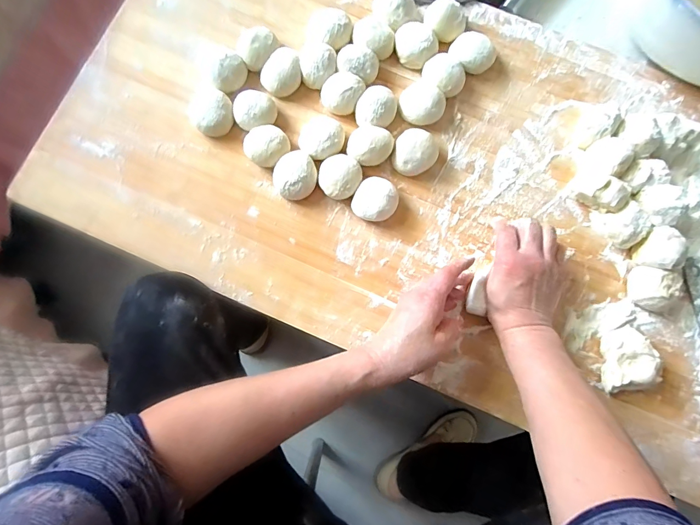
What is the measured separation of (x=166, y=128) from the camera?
486mm

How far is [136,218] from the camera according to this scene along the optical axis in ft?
1.517

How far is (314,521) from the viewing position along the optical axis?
382mm

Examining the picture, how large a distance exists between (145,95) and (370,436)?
79.7 cm

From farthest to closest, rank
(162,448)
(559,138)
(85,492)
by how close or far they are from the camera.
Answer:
(559,138), (162,448), (85,492)

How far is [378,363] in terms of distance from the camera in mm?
350

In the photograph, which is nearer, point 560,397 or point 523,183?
point 560,397

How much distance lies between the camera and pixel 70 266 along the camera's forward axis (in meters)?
0.878

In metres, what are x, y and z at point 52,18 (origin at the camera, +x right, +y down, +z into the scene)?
(-0.500, -0.410, 0.645)

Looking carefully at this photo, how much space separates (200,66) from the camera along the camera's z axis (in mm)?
506

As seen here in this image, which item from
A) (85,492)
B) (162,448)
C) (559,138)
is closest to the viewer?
(85,492)

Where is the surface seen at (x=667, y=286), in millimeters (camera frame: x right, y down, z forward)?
(355, 27, 429)

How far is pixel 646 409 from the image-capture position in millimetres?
433

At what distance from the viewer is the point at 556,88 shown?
0.500 m

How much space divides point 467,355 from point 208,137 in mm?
409

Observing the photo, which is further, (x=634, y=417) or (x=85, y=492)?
(x=634, y=417)

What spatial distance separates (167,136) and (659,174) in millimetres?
595

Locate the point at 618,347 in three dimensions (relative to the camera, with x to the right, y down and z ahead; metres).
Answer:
(0.299, 0.095, 0.428)

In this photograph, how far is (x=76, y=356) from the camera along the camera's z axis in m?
0.697

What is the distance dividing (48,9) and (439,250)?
0.750 meters

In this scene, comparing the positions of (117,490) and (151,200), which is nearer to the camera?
(117,490)

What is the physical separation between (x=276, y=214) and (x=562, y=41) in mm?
444

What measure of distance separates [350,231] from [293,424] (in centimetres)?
22.5
